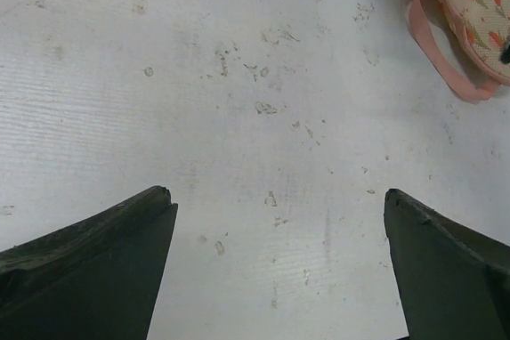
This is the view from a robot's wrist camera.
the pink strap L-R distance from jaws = 0.24 m right
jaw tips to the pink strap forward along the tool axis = 0.30 m
